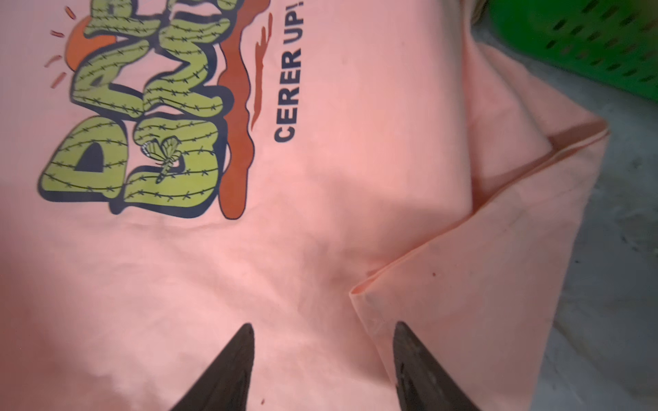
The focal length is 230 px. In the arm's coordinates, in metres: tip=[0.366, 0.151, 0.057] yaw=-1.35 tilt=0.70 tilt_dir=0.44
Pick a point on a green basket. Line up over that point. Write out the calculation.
Green basket: pixel (597, 37)
Where the gripper would land: (333, 312)
Offset right in the picture ~ 0.131 m
Offset up in the picture ~ 0.123 m
Picture right, in the arm's axes = (cos(yaw), sin(yaw)) = (cos(-1.35), sin(-1.35)) = (0.219, -0.976)
Picture up, in the arm's axes = (-sin(yaw), cos(yaw)) = (0.976, 0.219)
Move = offset right * picture right + offset up * picture up = 0.131 * (0.219, -0.976) + 0.123 * (0.976, 0.219) = (0.149, -0.101) m
New position = tip + move = (0.366, 0.151) + (0.149, -0.101) = (0.515, 0.050) m
Length of the move = sqrt(0.149**2 + (-0.101)**2) = 0.180 m
Lined up to begin with (within 0.02 m)? 0.180 >= 0.02, so no
